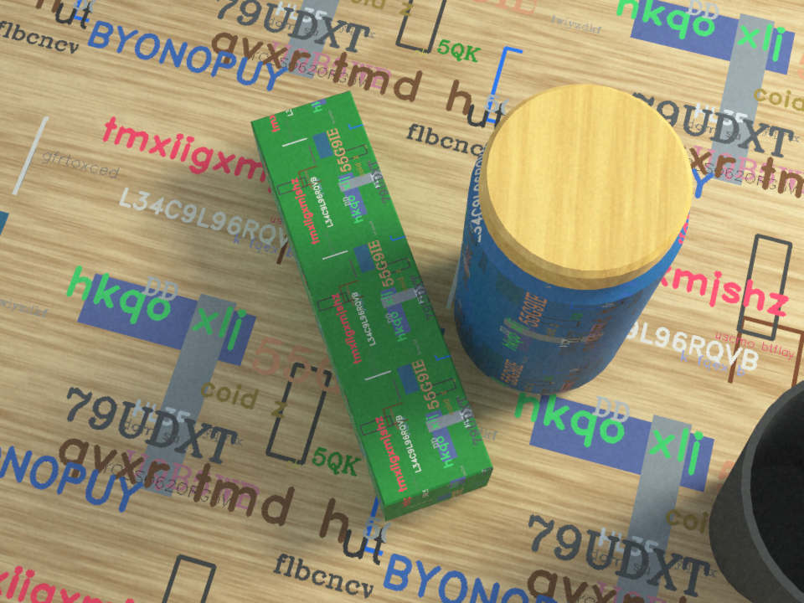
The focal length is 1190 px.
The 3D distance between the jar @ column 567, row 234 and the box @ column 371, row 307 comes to 127 millimeters.
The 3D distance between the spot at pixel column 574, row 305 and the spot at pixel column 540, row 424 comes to 130 millimeters.
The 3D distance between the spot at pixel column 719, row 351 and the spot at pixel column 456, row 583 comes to 155 millimeters.
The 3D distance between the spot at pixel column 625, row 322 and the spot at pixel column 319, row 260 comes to 133 millimeters.
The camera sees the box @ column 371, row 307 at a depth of 490 millimeters.
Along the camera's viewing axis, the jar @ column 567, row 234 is 384 millimeters out.
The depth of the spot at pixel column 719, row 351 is 528 millimeters.
